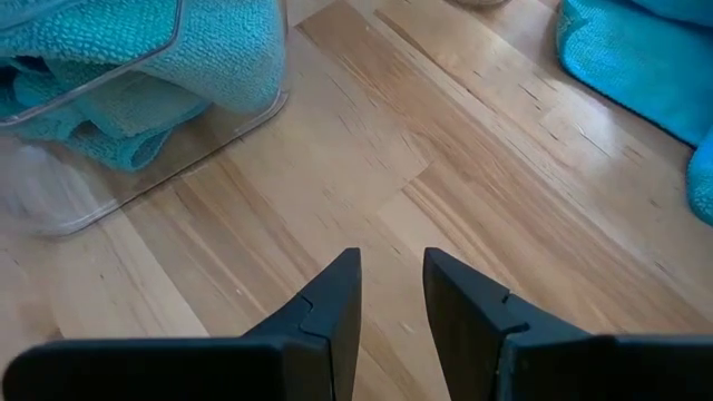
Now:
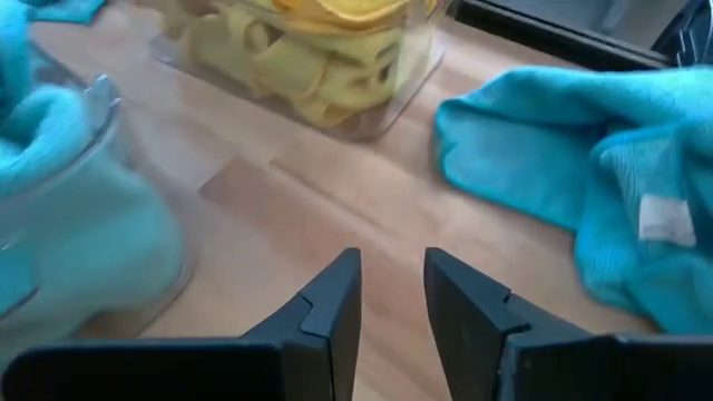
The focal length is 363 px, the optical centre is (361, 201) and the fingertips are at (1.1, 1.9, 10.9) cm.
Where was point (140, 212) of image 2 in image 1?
[254, 5]
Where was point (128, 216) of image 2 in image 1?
[242, 3]
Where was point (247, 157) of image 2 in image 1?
[351, 4]
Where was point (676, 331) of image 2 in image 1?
out of view
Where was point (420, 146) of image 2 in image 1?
[538, 25]
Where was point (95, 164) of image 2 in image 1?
out of view
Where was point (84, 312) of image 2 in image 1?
[200, 97]
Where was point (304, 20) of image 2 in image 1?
out of view
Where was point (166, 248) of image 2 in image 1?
[270, 59]
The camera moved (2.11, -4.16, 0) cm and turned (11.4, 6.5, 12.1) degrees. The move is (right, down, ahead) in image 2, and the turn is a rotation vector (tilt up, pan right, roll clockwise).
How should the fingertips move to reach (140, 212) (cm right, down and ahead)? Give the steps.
Match in image 1: (254, 5)
Lens distortion: small
With the camera's turn undone = (254, 5) rotated by (-11.4, -6.5, -12.1) degrees = (187, 113)
Disparity in y = 113 - 212 = -99 px
Pixels from centre = 113 - 201 = -88 px
Depth = (focal length * move down - pixels from centre * move ahead) / disparity = (363 * (-4.16) - (-88) * 0) / (-99) = (-1510.08 - 0) / (-99) = -1510.08 / (-99) = 15.3 cm
Right of the camera = (x - centre x) * depth / focal length = (140 - 361) * 15.3 / 363 = -9.3 cm
Down from the camera = (y - centre y) * depth / focal length = (212 - 201) * 15.3 / 363 = 0.5 cm
From the fingertips = (right, down, depth) - fingertips = (-9.3, 0.5, 15.3) - (1.1, 1.9, 10.9) = (-10.4, -1.4, 4.4) cm
Would closing now pinch that exact spot? no
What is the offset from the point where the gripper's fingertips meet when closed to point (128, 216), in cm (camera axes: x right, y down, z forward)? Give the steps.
Match in image 1: (242, 3)
Lens distortion: small
With the camera's turn undone = (242, 3) rotated by (-11.4, -6.5, -12.1) degrees = (175, 113)
Disparity in y = 113 - 216 = -103 px
Pixels from centre = 113 - 201 = -88 px
Depth = (focal length * move down - pixels from centre * move ahead) / disparity = (363 * (-4.16) - (-88) * 0) / (-103) = (-1510.08 - 0) / (-103) = -1510.08 / (-103) = 14.7 cm
Right of the camera ≈ -9.6 cm
Down from the camera ≈ 0.6 cm
From the fingertips = (right, down, depth) - fingertips = (-9.6, 0.6, 14.7) - (1.1, 1.9, 10.9) = (-10.7, -1.3, 3.8) cm
Would closing now pinch that exact spot? no
